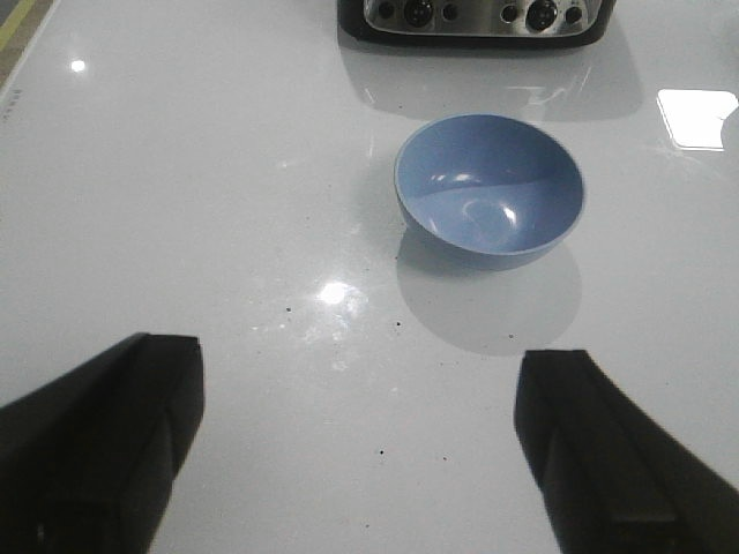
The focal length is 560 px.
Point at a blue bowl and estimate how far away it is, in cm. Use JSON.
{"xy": [490, 189], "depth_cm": 46.0}
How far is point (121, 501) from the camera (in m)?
0.072
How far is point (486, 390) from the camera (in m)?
0.370
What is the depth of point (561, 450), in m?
0.088
